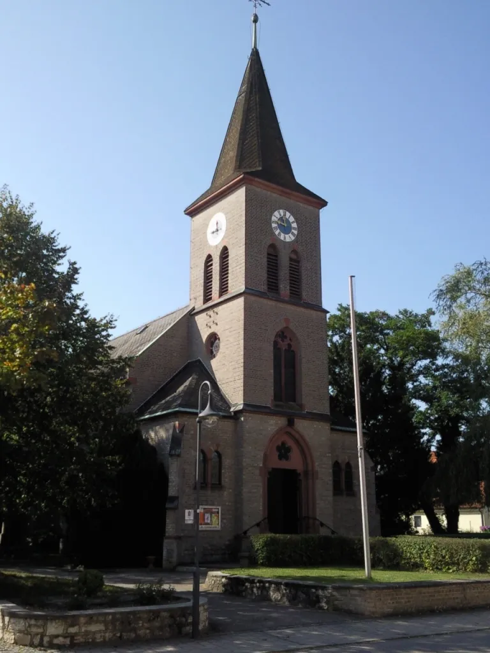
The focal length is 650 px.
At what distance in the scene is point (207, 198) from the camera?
33844 mm

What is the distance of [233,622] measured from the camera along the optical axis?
13961mm

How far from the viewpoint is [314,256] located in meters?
33.2

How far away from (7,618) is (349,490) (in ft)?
72.0

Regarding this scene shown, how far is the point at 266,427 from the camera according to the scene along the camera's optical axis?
1124 inches

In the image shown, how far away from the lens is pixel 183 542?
82.8 feet

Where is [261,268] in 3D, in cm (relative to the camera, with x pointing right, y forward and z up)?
(81, 3108, 276)

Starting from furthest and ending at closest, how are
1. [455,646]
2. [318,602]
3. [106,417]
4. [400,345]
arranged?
[400,345] → [106,417] → [318,602] → [455,646]

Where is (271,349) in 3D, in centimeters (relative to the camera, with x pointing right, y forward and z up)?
(122, 3003, -104)

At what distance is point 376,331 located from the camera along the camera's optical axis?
43.8m

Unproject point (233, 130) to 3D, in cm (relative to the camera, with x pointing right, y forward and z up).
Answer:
(-62, 3603, 1086)

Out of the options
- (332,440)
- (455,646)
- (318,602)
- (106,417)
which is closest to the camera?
(455,646)

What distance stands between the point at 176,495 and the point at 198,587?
13249 millimetres

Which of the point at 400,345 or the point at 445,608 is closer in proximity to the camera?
the point at 445,608

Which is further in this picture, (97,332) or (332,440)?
(332,440)

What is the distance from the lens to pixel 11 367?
14.2 meters

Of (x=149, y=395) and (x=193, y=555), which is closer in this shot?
(x=193, y=555)

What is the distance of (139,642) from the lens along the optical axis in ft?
38.5

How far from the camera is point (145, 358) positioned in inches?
1253

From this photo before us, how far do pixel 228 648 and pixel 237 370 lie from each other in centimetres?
1806

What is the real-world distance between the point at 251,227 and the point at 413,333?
1524 cm

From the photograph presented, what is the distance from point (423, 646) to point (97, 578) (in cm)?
649

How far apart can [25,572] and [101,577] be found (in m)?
11.7
